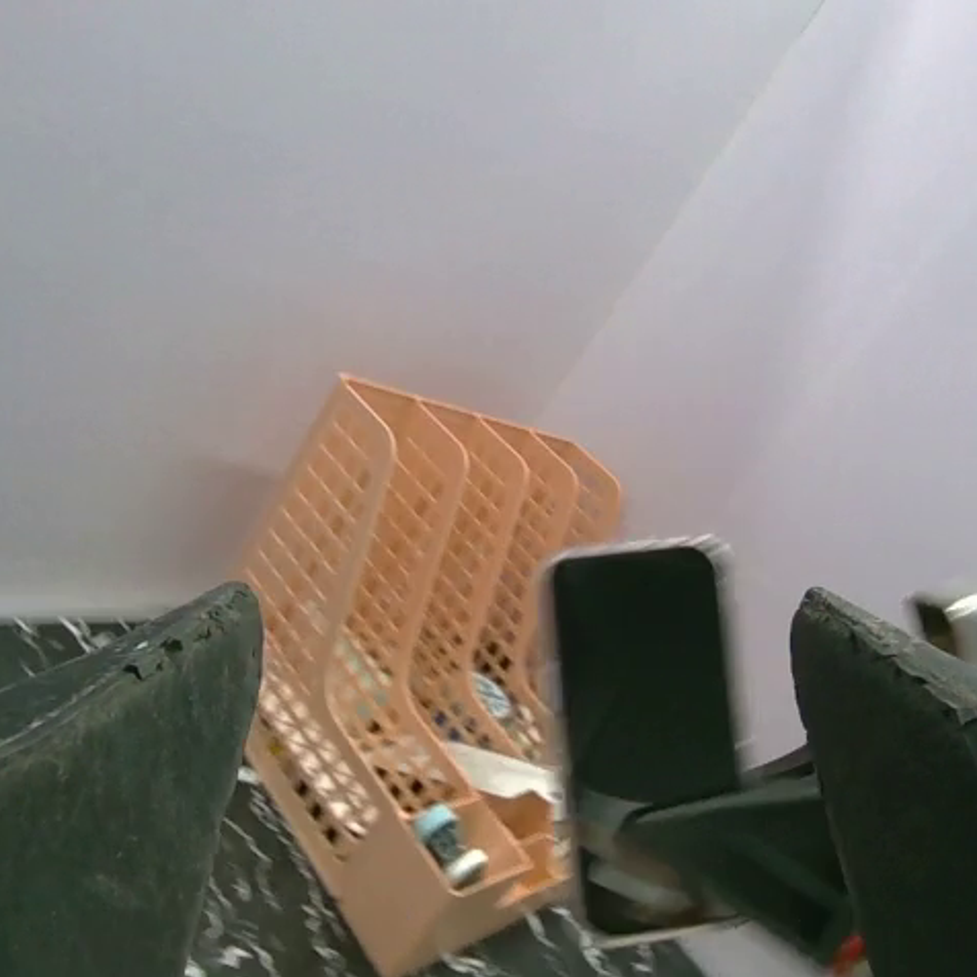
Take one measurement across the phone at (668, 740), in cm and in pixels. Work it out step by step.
Physical size ≈ 6.6 cm
Edges: (565, 748), (735, 736)
Apparent size = √((735 - 565)² + (748 - 736)²) = 170 px
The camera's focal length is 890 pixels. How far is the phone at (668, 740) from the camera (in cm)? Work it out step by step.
Depth = focal length × physical size / apparent size = 890 × 6.6 / 170 = 34.6 cm
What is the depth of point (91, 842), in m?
0.09
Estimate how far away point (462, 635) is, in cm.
77.8
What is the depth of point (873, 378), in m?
0.78
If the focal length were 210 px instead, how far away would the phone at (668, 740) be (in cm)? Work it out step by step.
Depth = focal length × physical size / apparent size = 210 × 6.6 / 170 = 8.2 cm
